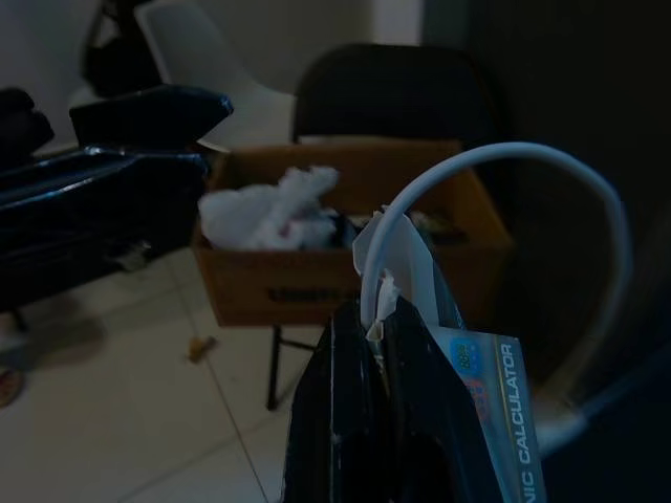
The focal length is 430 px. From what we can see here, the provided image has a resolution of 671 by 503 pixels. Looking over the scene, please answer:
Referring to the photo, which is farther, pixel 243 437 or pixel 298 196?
pixel 243 437

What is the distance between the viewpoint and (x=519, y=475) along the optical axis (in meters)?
0.09

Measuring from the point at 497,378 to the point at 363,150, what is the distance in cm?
68.6

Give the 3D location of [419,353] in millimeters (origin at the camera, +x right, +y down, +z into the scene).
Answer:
(15, 20, 77)

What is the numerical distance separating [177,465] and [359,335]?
918 mm

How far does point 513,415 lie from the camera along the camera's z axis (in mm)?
105

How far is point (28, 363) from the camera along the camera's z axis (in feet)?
3.41

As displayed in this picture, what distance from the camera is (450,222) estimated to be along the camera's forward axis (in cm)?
78.5

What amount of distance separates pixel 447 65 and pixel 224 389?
32.26 inches

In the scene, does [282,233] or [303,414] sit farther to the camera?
[282,233]

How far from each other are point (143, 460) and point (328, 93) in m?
0.82

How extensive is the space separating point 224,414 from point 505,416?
2.990 ft

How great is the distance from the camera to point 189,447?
2.816 ft

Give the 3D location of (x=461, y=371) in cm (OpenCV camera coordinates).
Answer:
(3.1, 3.2, 10.7)

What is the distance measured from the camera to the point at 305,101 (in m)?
0.83

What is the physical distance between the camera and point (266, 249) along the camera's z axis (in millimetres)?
559

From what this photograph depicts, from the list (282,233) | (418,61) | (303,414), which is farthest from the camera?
(418,61)

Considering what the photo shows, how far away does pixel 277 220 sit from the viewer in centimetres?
58.7

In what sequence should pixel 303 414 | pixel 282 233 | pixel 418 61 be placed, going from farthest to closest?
pixel 418 61 > pixel 282 233 > pixel 303 414

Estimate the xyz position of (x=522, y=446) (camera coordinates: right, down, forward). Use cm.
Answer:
(4.3, 4.7, 10.0)

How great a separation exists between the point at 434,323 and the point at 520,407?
3.0 cm

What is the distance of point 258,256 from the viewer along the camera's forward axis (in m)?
0.56
